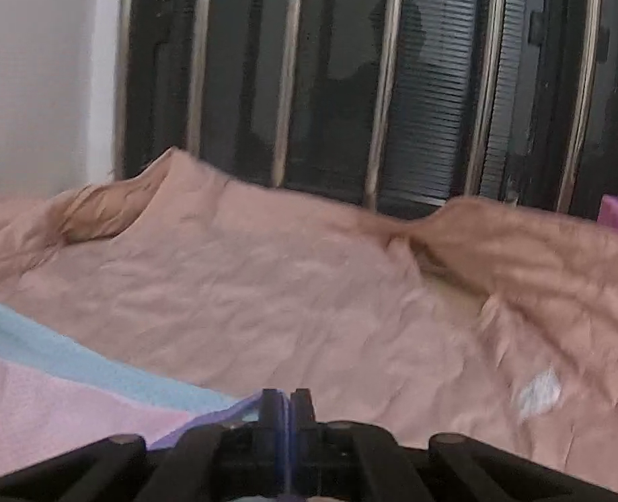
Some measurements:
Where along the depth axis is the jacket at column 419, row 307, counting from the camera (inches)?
Estimated at 18.6 inches.
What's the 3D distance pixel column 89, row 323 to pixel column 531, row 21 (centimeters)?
Straight line: 69.7 centimeters.
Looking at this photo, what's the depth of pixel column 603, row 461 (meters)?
I'd estimate 0.278 meters.
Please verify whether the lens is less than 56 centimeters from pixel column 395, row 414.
yes
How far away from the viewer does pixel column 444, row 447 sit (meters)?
It's roughly 0.083 meters from the lens.
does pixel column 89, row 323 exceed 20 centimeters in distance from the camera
yes
